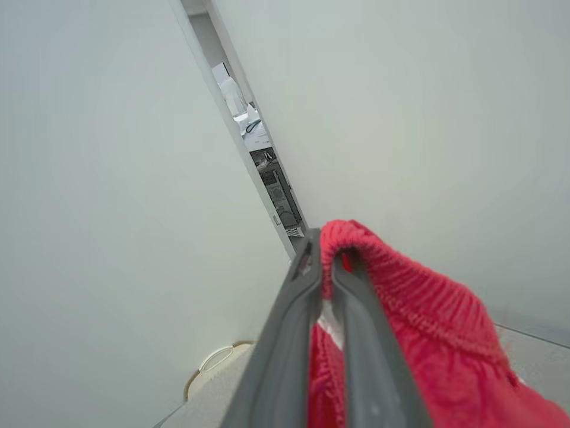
Q: The spot at pixel [547, 38] nearer to the lens than the spot at pixel [37, 259]?
A: yes
Q: For this image, determine the depth of the spot at pixel [57, 150].
A: Depth: 63.8 cm.
Q: does the spot at pixel [10, 213] exceed 100 cm in distance from the camera
A: no
Q: How far back from the lens is the spot at pixel [18, 197]?
A: It's about 62.0 cm away.
